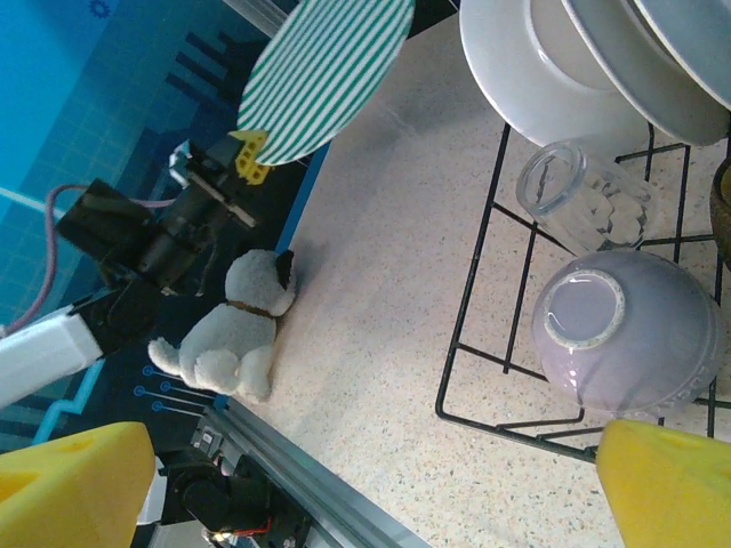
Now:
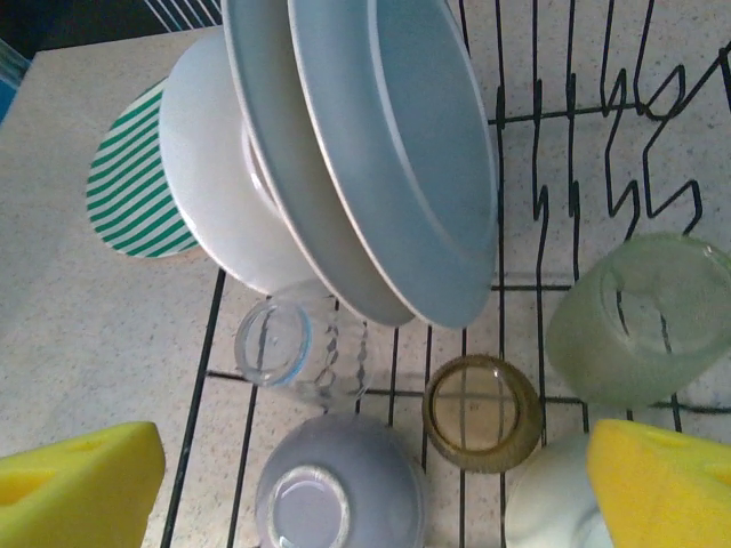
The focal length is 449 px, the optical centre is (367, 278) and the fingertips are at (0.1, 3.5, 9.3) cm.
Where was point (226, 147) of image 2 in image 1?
[513, 18]
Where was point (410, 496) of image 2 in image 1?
[700, 323]
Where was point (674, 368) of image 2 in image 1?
out of view
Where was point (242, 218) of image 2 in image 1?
[524, 78]
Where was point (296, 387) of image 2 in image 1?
[572, 213]
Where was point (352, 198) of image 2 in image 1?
out of view
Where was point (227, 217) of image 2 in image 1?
[511, 78]
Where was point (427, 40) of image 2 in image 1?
out of view
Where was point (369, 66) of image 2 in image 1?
out of view
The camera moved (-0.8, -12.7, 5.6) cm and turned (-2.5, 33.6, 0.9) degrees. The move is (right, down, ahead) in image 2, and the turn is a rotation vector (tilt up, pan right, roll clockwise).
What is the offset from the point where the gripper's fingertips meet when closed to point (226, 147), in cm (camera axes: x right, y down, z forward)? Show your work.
In image 1: (513, 18)
Lens distortion: small
Corrected for the turn = (513, 18) rotated by (2.5, -33.6, -0.9) degrees = (238, -6)
Disparity in y = -6 - 147 = -153 px
Pixels from centre = -6 - 278 = -284 px
Depth = (focal length * move down - pixels from centre * move ahead) / disparity = (449 * (-12.7) - (-284) * 5.6) / (-153) = (-5702.3 - (-1590.4)) / (-153) = -4111.9 / (-153) = 26.9 cm
Right of the camera = (x - centre x) * depth / focal length = (226 - 367) * 26.9 / 449 = -8.4 cm
Down from the camera = (y - centre y) * depth / focal length = (147 - 278) * 26.9 / 449 = -7.8 cm
From the fingertips = (right, down, depth) - fingertips = (-8.4, -7.8, 26.9) - (0.1, 3.5, 9.3) = (-8.5, -11.3, 17.6) cm
Would closing now pinch that exact spot? no
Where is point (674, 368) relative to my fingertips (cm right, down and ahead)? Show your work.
In image 1: out of view, so can't triangulate
Depth by eye: about 18.9 cm
Right of the camera: about 13.1 cm
Down from the camera: about 3.8 cm
From the fingertips = (right, down, depth) - fingertips = (13.1, 3.8, 18.9) - (0.1, 3.5, 9.3) = (13.0, 0.3, 9.6) cm
Would closing now pinch that exact spot? no
